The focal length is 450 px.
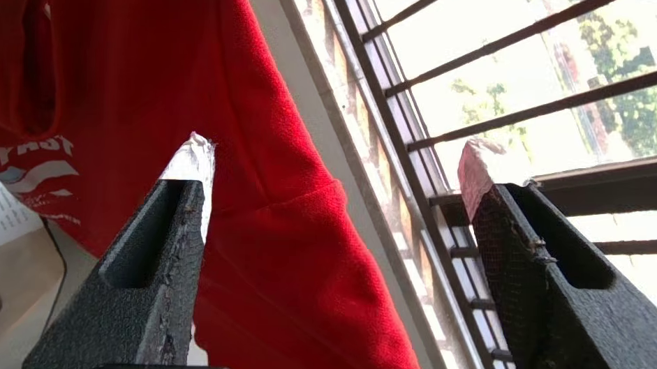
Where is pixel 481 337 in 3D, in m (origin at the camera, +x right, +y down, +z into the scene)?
(0.363, 0.366, 1.116)

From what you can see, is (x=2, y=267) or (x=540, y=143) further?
(x=540, y=143)

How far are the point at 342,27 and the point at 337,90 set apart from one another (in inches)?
5.94

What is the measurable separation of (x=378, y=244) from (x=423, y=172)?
200 millimetres

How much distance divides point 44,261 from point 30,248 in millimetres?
28

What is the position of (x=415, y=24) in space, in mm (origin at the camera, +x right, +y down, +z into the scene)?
(182, -341, 956)

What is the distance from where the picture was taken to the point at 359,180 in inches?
41.13

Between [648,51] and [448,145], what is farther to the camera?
[448,145]

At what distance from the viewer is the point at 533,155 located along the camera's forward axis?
0.917m

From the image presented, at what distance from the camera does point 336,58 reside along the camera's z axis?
100.5 centimetres

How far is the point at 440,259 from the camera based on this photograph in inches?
43.37

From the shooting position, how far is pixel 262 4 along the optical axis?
3.422ft

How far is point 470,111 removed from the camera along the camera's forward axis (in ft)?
3.144

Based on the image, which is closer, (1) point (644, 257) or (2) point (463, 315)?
(1) point (644, 257)

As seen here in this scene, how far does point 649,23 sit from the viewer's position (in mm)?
685

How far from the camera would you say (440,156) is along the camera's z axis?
3.509 feet

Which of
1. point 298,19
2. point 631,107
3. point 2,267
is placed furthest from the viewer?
point 298,19

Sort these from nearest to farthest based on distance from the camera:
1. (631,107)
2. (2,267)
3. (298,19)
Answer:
(2,267), (631,107), (298,19)

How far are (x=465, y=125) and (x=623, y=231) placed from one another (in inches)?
13.73

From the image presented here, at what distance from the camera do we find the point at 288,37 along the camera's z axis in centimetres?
103.2

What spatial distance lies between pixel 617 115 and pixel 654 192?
142 mm

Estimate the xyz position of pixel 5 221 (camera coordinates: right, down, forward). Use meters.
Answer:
(-0.470, 0.054, 0.629)

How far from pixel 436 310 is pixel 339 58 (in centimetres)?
62.8
